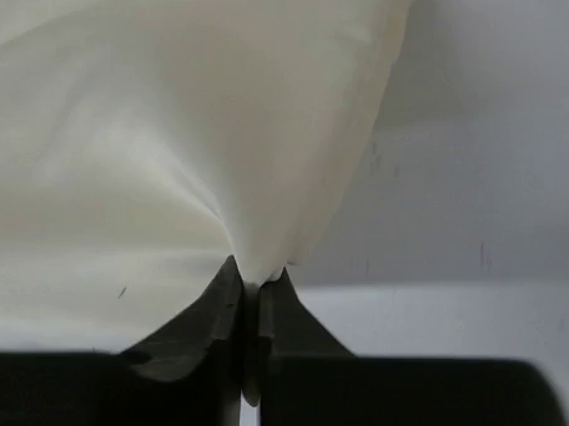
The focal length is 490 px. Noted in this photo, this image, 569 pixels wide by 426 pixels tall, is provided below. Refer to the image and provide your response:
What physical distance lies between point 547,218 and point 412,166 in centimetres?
8.4

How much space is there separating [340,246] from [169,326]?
251 mm

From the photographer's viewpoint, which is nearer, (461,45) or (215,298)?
(215,298)

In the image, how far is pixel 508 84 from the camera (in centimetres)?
29.6

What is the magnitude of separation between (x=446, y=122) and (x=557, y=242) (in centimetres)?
9.6

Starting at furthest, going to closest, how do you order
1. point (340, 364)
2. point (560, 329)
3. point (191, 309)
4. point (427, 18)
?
point (427, 18) → point (560, 329) → point (191, 309) → point (340, 364)

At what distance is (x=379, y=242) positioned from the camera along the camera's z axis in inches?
12.76

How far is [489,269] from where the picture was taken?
29.8 cm

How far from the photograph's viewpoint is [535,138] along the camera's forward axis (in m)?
0.29

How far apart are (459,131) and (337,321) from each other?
0.15m

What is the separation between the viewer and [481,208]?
0.986ft

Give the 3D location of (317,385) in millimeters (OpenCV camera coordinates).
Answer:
(2, 11, 33)

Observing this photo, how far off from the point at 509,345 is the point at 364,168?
0.14 m

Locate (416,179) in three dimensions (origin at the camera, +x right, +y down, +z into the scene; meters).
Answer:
(0.084, -0.021, 0.316)

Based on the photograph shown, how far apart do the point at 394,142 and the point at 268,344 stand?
10.20 inches

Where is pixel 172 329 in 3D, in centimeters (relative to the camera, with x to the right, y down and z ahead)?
(-2.0, 2.1, 9.0)

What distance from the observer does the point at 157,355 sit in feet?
0.25

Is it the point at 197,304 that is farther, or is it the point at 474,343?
the point at 474,343

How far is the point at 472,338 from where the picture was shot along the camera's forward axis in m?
0.30

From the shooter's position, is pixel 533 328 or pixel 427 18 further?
pixel 427 18

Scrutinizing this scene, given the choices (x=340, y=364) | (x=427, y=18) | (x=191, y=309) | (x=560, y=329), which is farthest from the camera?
(x=427, y=18)

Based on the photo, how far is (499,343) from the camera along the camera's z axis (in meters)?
0.29

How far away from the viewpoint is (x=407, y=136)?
31.9 centimetres
